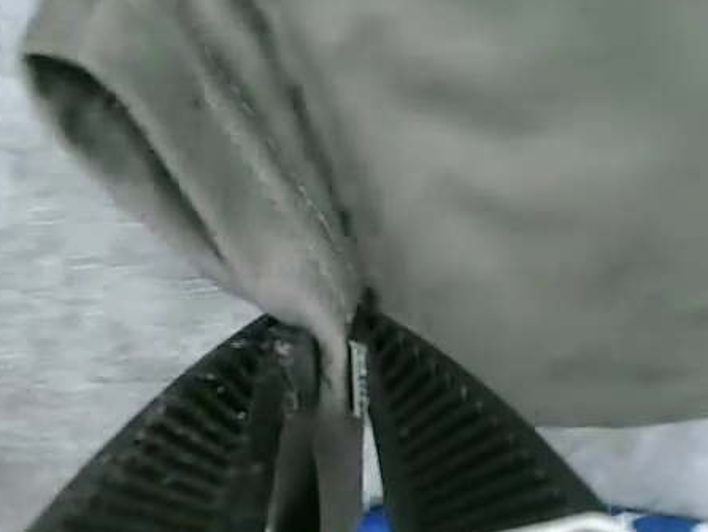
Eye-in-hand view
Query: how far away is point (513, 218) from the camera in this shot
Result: around 0.150 m
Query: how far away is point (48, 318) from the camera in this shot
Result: around 0.185 m
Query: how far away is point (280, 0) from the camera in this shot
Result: around 0.133 m
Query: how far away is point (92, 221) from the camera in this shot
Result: around 0.171 m
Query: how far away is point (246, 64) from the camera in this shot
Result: around 0.138 m
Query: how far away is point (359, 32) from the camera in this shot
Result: around 0.135 m
